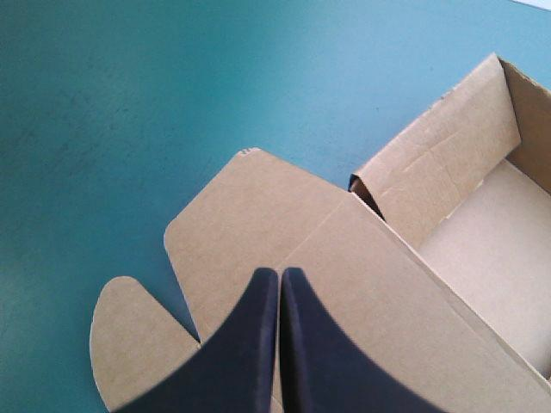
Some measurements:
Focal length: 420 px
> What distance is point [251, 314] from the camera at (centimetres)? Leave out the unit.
9
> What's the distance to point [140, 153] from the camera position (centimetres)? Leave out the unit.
46
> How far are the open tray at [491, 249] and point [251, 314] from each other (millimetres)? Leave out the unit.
404
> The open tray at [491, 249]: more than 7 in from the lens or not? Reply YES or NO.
YES.
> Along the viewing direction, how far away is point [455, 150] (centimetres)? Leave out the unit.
38
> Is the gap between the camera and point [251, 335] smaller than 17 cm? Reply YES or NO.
YES.
